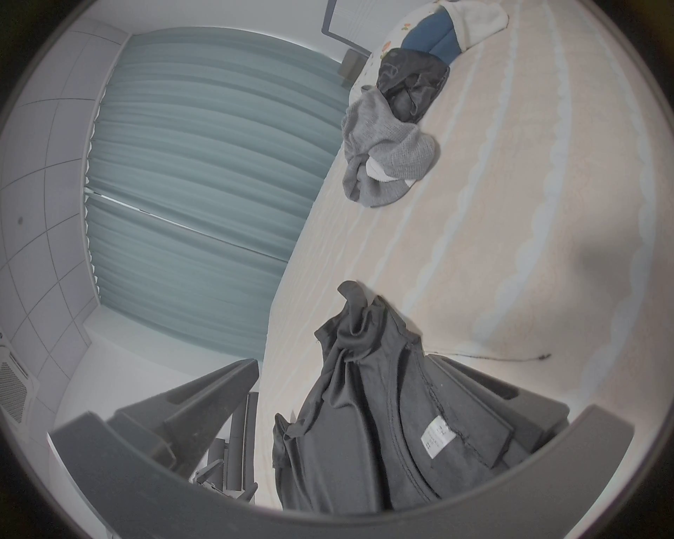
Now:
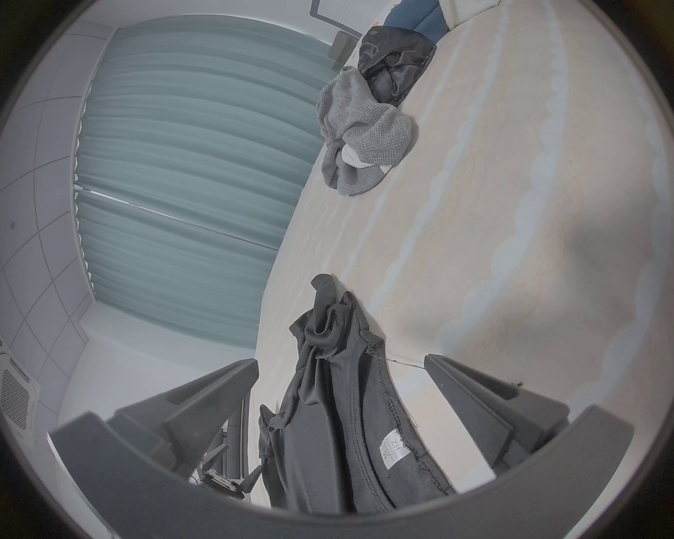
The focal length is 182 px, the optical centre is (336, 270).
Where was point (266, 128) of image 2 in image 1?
[278, 142]
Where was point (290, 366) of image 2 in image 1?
[310, 373]
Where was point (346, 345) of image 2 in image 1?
[380, 344]
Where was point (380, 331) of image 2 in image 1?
[416, 328]
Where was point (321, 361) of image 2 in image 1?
[350, 364]
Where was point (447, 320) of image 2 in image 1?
[481, 311]
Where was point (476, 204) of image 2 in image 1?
[499, 213]
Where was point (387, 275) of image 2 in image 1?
[420, 277]
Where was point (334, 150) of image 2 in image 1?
[356, 164]
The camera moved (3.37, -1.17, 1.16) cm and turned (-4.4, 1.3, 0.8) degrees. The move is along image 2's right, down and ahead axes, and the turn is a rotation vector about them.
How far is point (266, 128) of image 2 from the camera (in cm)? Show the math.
Match in image 1: (278, 142)
Lens distortion: too large to triangulate
Depth: about 104.2 cm
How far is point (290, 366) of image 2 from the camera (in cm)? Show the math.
Match in image 1: (310, 373)
Lens distortion: too large to triangulate
Depth: about 34.0 cm
